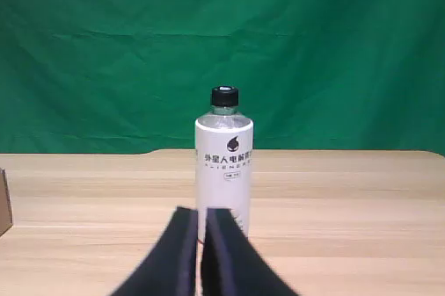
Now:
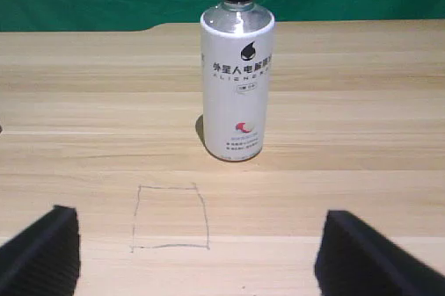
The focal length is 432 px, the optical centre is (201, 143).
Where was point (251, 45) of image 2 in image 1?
[235, 138]
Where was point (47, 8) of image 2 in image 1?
[56, 144]
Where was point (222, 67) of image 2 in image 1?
[212, 157]
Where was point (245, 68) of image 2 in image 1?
[231, 158]
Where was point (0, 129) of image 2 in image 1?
[11, 223]
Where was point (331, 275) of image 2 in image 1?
on the gripper
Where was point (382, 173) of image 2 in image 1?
[355, 259]
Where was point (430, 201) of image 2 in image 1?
[399, 281]
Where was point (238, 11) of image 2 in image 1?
[225, 115]
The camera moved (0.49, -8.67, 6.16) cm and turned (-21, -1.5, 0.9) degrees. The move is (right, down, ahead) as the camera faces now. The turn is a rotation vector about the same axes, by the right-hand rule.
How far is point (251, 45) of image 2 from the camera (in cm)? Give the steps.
Match in image 1: (235, 138)
Lens distortion: small
Without the rotation = (235, 138) rotated by (21, 1.5, -0.9) degrees = (248, -30)
Disparity in y = -30 - 45 = -75 px
Pixels from centre = -30 - 143 = -173 px
Depth = (focal length * move down - pixels from centre * move ahead) / disparity = (432 * (-8.67) - (-173) * 6.16) / (-75) = (-3745.44 - (-1065.68)) / (-75) = -2679.76 / (-75) = 35.7 cm
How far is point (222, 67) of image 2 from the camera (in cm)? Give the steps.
Match in image 1: (212, 157)
Lens distortion: small
Without the rotation = (212, 157) rotated by (21, 1.5, -0.9) degrees = (223, -7)
Disparity in y = -7 - 67 = -74 px
Pixels from centre = -7 - 143 = -150 px
Depth = (focal length * move down - pixels from centre * move ahead) / disparity = (432 * (-8.67) - (-150) * 6.16) / (-74) = (-3745.44 - (-924)) / (-74) = -2821.44 / (-74) = 38.1 cm
